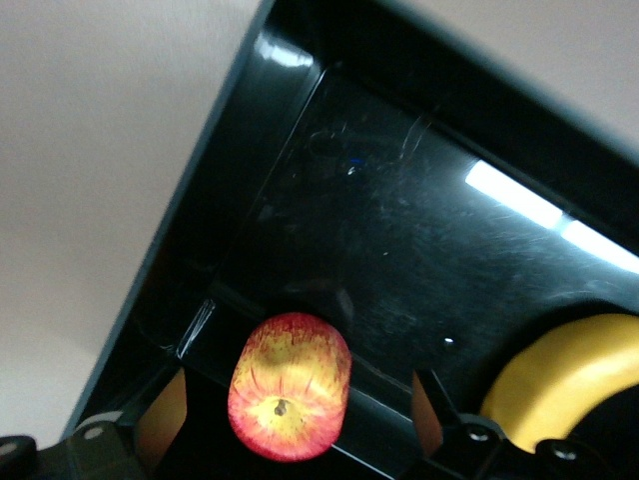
<question>How far does the camera sit from the apple at x=290, y=386? Round it.</question>
<answer>19 centimetres.</answer>
<question>Ranking the spot at x=578, y=24 and the spot at x=202, y=170 by distance from the camera, which comes out farther?</question>
<answer>The spot at x=578, y=24.</answer>
<question>Can you see whether the spot at x=436, y=18 or the spot at x=46, y=452 is farther from the camera?</question>
<answer>The spot at x=436, y=18.</answer>
<question>How far does the camera sit from the spot at x=119, y=147? Round it.</question>
<answer>24 centimetres.</answer>
<question>The spot at x=581, y=283: less than 38 centimetres from camera? Yes or no?</question>
<answer>Yes.</answer>
<question>I need to know: is the spot at x=306, y=309 over 42 centimetres from the camera? Yes or no?</question>
<answer>No.</answer>
